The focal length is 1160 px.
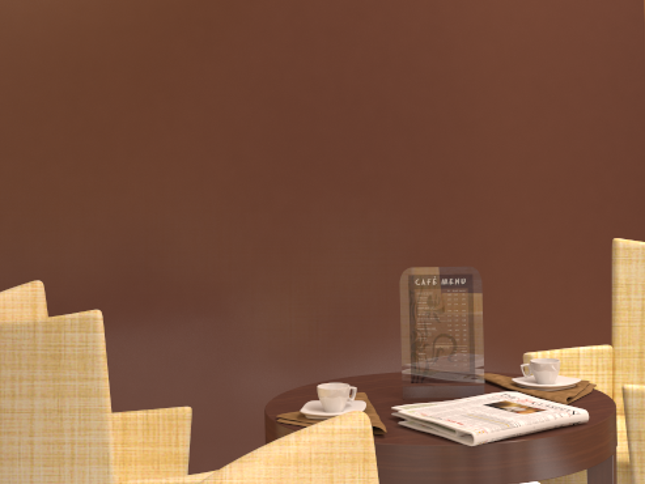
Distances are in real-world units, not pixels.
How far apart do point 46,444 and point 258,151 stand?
2.10 m

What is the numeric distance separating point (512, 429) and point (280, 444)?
1.41 m

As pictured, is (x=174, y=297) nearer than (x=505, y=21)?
Yes

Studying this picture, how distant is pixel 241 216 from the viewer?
4235 mm

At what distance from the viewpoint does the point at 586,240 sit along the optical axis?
475 cm

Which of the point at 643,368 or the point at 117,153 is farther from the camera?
the point at 117,153

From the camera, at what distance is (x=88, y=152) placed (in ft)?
13.1

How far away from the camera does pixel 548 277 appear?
185 inches

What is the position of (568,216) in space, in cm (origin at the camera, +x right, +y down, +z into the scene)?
(100, -10, 472)

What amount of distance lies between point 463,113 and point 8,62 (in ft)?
5.73

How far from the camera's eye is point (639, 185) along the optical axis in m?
4.82

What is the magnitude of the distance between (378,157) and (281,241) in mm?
501

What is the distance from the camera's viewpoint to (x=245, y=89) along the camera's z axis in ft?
13.8

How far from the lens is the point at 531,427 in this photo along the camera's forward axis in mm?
2557

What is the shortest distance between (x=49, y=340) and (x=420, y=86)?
2526mm

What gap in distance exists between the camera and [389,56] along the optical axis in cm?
442

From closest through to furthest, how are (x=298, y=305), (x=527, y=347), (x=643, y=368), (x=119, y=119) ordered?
(x=643, y=368)
(x=119, y=119)
(x=298, y=305)
(x=527, y=347)

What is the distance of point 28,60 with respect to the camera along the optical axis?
3.89 m

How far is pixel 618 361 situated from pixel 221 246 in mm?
1446

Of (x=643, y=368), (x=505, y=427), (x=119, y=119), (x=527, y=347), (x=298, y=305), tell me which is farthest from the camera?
(x=527, y=347)

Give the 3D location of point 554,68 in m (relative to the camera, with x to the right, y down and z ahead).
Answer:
(0.94, -0.70, 4.66)

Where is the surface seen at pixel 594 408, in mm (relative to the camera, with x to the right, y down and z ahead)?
(655, 400, 2811)
